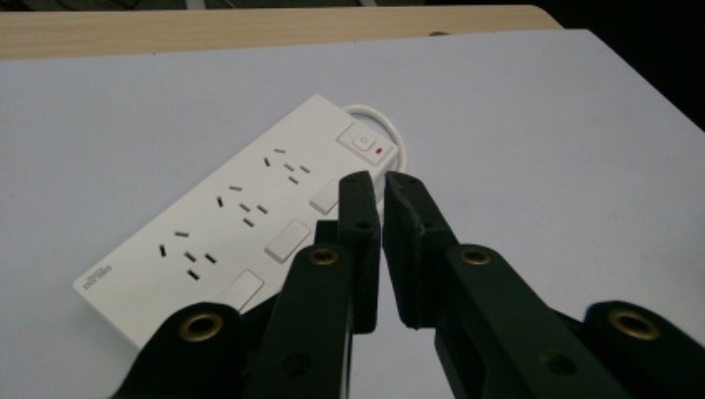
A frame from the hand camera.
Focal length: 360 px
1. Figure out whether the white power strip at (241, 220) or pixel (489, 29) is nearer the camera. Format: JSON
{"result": "white power strip at (241, 220)"}
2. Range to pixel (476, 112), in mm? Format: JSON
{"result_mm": 369}
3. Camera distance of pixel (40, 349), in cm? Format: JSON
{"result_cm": 18.6}
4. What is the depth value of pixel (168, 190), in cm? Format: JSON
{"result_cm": 25.1}
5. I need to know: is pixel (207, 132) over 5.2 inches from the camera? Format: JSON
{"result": true}
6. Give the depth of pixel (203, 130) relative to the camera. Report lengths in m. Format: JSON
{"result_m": 0.285}
